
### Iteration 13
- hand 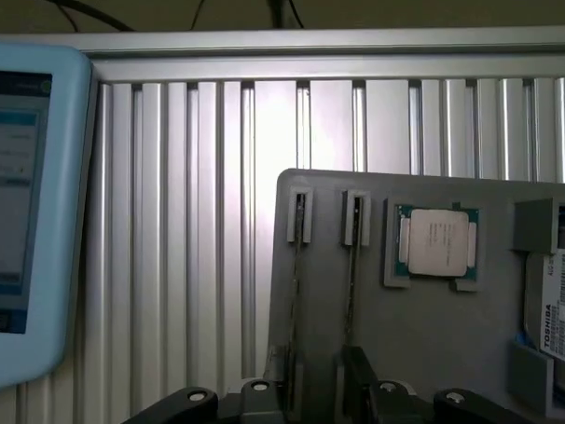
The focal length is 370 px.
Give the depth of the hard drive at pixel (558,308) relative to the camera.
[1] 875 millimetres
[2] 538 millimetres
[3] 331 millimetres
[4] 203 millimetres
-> 4

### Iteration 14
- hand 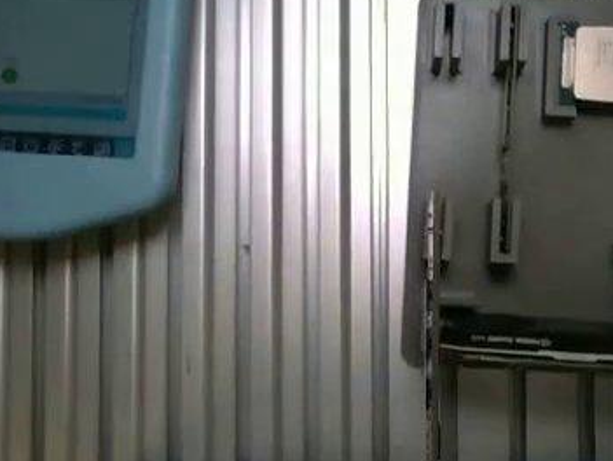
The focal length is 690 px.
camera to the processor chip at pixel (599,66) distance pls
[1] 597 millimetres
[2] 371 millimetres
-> 2
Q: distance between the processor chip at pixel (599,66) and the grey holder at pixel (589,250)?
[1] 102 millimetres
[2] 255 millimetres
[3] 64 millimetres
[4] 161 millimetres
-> 1
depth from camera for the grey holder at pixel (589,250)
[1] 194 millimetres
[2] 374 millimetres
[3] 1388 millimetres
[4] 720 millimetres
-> 2

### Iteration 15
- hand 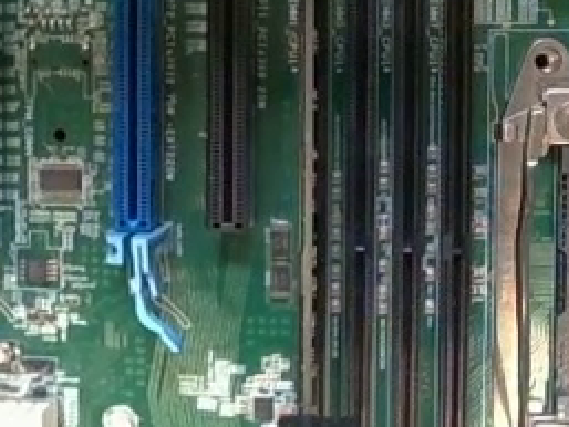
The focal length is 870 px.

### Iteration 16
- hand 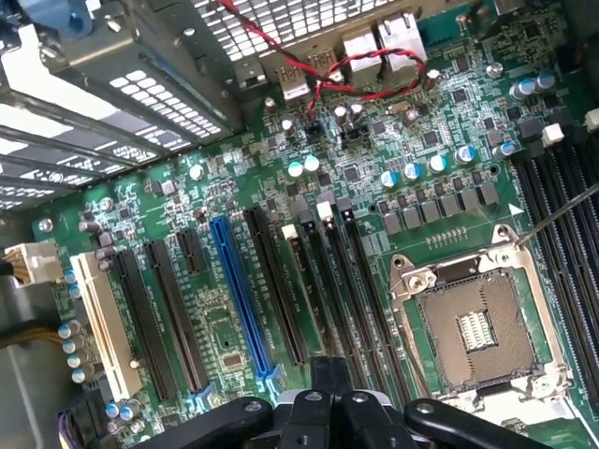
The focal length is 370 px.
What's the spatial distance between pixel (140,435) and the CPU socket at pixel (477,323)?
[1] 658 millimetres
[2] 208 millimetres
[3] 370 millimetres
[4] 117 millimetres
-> 2
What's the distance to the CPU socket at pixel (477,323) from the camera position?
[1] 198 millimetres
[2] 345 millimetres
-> 1
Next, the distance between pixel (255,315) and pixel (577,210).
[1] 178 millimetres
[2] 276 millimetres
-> 1
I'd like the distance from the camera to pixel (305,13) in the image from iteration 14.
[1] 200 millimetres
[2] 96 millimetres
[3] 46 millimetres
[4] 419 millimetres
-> 4
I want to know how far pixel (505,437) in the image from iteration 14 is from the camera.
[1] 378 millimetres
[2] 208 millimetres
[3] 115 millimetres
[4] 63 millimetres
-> 1
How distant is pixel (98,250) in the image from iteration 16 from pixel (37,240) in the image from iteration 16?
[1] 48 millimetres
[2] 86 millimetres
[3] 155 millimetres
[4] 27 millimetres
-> 1
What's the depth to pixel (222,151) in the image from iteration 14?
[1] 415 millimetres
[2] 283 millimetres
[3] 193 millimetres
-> 1
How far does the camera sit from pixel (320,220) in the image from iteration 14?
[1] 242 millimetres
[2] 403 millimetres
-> 2
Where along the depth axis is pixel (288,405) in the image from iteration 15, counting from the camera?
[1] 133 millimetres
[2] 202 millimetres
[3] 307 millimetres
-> 2
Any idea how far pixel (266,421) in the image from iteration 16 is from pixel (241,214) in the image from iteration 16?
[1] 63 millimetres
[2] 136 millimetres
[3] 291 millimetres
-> 2
